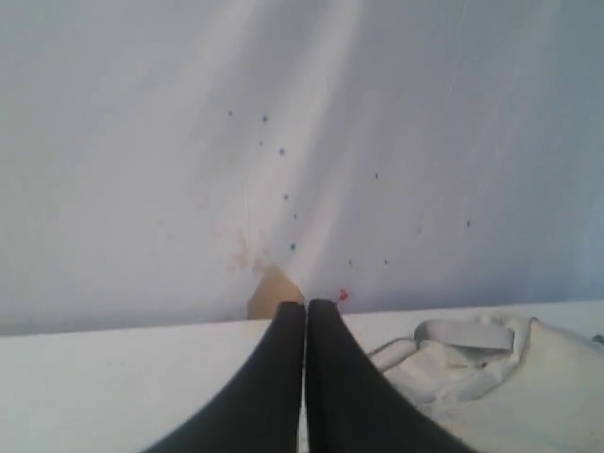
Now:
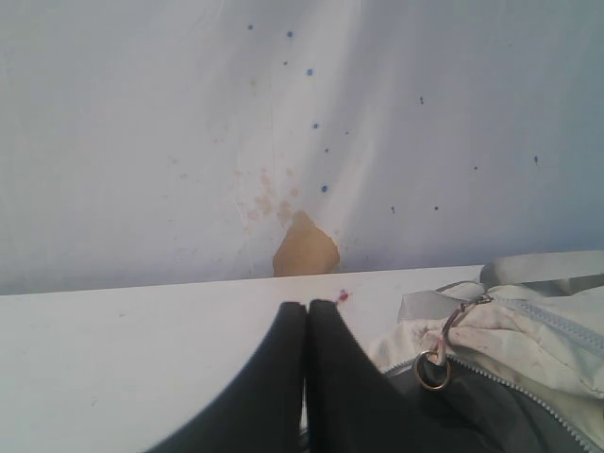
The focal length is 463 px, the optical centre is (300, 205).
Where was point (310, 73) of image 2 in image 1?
[282, 152]
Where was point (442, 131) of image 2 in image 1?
[393, 202]
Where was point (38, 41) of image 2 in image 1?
[37, 127]
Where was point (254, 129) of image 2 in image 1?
[232, 200]
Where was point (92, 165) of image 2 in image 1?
[88, 229]
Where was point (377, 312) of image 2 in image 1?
hidden
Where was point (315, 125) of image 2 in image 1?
[286, 196]
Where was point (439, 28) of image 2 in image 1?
[393, 122]
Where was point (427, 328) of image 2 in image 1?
hidden
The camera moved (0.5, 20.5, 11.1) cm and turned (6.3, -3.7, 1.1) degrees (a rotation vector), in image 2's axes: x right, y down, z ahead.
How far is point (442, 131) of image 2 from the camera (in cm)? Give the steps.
Match in image 1: (393, 202)
Lens distortion: small
With the camera's turn undone = (393, 202) rotated by (-6.3, 3.7, -1.1) degrees = (426, 251)
Disparity in y = 251 - 131 = 120 px
Pixels from centre = 251 - 205 = 46 px
Depth = (focal length * move down - pixels from centre * move ahead) / disparity = (463 * 20.5 - 46 * 11.1) / 120 = (9491.5 - 510.6) / 120 = 8980.9 / 120 = 74.8 cm
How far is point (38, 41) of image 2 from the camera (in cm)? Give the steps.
Match in image 1: (37, 127)
Lens distortion: small
With the camera's turn undone = (37, 127) rotated by (-6.3, 3.7, -1.1) degrees = (77, 185)
Disparity in y = 185 - 41 = 144 px
Pixels from centre = 185 - 205 = -20 px
Depth = (focal length * move down - pixels from centre * move ahead) / disparity = (463 * 20.5 - (-20) * 11.1) / 144 = (9491.5 - (-222)) / 144 = 9713.5 / 144 = 67.5 cm
